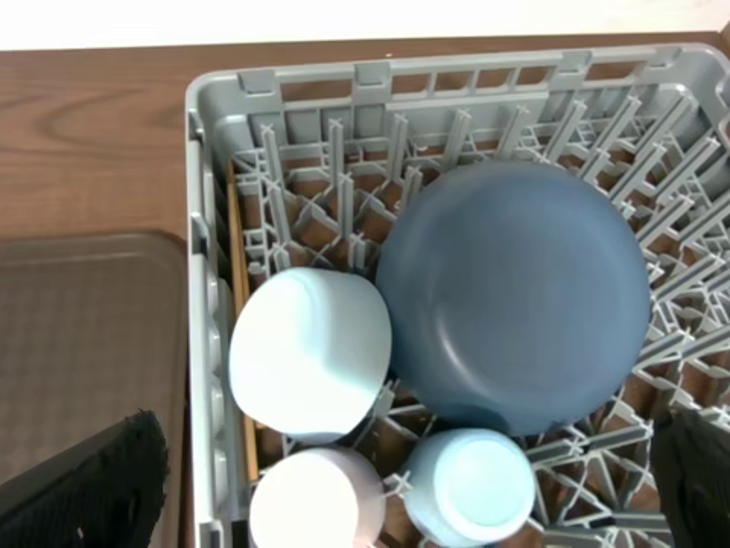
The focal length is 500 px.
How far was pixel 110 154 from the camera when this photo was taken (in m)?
0.481

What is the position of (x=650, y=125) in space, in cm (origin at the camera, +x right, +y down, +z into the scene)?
(29.5, -15.3, 48.8)

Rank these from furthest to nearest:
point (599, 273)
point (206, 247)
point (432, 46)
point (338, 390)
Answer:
point (432, 46) → point (206, 247) → point (599, 273) → point (338, 390)

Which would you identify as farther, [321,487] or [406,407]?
[406,407]

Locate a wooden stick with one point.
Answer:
(239, 305)

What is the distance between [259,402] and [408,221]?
0.148 meters

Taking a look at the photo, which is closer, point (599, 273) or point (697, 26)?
point (599, 273)

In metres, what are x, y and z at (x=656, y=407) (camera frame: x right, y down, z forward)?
(0.236, 0.108, 0.384)

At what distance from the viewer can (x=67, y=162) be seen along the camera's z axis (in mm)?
475

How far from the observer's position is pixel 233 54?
0.547m

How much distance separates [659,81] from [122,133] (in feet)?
1.724

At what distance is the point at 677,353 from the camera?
1.298ft

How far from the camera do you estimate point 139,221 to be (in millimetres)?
451

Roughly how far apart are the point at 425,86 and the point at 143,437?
0.405 metres

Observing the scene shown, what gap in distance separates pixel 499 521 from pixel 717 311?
30.3cm

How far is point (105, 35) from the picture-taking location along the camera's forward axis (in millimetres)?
532

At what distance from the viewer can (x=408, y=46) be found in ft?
1.863

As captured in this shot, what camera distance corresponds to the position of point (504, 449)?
0.270 m

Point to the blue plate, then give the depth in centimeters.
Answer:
[514,297], 30.5 centimeters
